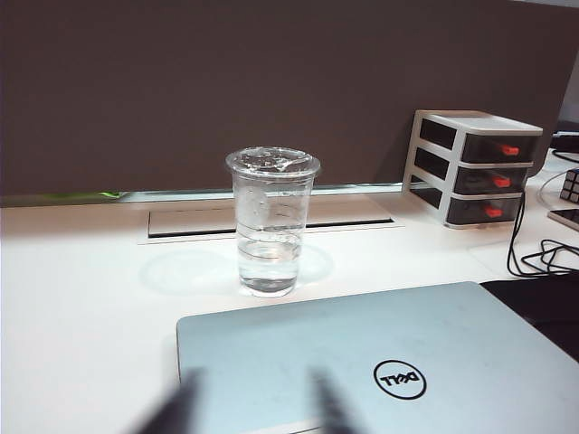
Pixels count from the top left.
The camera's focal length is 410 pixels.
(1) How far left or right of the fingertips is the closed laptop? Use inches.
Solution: 3.2 inches right
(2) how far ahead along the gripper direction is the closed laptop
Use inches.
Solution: approximately 6.7 inches
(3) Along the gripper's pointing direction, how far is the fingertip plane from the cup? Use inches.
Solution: approximately 11.2 inches
